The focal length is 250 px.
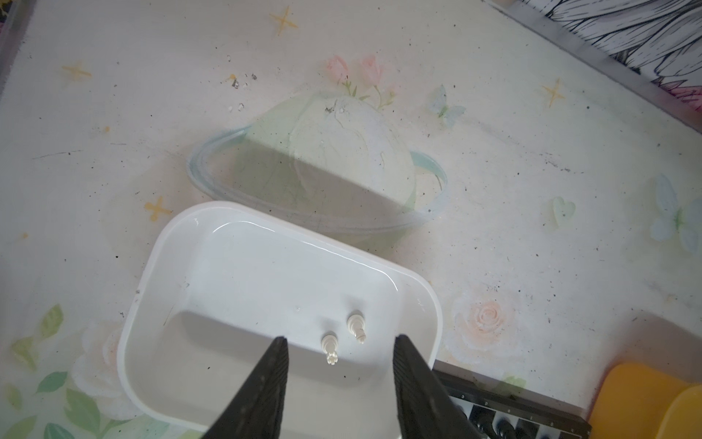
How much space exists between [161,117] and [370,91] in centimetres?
21.3

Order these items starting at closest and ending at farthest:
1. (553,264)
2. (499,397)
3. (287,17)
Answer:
(287,17)
(499,397)
(553,264)

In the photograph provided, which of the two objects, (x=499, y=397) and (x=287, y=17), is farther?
(x=499, y=397)

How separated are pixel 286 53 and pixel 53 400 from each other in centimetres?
38.7

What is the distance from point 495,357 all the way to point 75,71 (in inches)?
20.80

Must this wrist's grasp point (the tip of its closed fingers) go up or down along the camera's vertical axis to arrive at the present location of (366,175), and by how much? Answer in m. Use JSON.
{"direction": "up", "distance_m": 0.088}

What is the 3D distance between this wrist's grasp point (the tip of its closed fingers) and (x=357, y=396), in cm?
22.2

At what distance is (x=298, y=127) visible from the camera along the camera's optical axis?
26.0 centimetres

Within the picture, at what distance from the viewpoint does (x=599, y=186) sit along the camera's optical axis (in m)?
0.319

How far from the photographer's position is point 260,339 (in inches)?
10.10

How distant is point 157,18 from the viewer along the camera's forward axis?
238 mm

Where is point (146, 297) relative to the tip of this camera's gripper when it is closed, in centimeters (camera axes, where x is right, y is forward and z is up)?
(-14.8, 9.4, -1.0)

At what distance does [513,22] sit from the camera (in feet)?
0.969

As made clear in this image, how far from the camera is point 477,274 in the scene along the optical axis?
0.970 feet

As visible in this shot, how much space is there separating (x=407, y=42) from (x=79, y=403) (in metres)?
0.479

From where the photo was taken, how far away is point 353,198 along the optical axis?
27.0cm

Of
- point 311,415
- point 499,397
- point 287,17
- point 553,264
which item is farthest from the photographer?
point 553,264

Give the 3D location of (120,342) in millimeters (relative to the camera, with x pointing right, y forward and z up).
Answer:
(-163, 181, -90)

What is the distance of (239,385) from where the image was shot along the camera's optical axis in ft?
0.776

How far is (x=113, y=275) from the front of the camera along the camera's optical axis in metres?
0.238

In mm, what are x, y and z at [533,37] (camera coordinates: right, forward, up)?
(233, 300, 197)

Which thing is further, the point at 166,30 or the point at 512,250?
the point at 512,250

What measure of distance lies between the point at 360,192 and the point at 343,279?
9.0 centimetres

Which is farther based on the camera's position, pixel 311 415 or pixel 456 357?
pixel 456 357

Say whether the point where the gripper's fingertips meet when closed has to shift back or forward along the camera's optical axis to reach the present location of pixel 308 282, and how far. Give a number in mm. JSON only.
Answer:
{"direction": "forward", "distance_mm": 168}

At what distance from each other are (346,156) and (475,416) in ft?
1.021

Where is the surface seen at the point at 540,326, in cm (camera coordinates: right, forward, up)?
(25.0, 31.1, -13.6)
